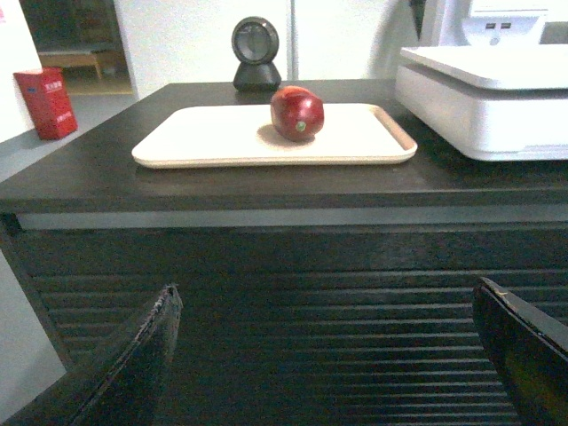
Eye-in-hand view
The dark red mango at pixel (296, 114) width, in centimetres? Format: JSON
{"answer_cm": 6}

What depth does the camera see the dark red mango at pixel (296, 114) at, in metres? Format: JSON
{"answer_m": 0.40}

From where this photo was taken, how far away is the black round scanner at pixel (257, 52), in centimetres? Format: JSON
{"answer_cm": 71}

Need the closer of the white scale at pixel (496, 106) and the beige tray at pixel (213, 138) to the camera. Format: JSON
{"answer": "white scale"}

